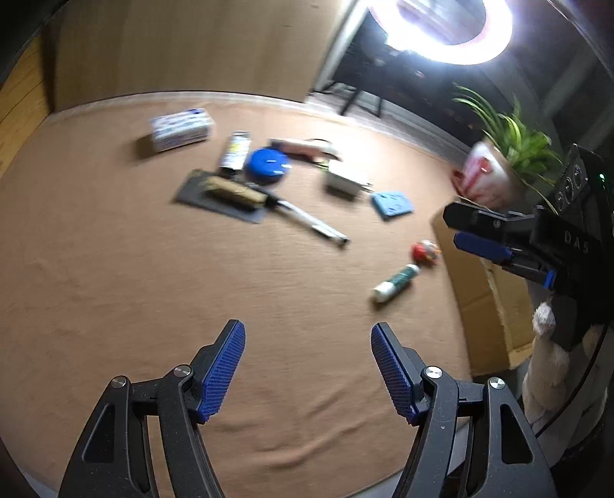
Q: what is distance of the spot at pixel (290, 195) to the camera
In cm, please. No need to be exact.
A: I'd say 26 cm.
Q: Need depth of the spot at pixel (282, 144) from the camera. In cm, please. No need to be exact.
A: Around 28 cm.
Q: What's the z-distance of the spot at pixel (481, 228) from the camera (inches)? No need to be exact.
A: Looks like 5 in.
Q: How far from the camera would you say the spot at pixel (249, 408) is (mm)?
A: 151 mm, roughly.
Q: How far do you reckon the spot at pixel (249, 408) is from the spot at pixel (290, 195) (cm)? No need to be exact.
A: I get 22 cm.
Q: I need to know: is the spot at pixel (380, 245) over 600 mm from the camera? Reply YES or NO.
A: NO
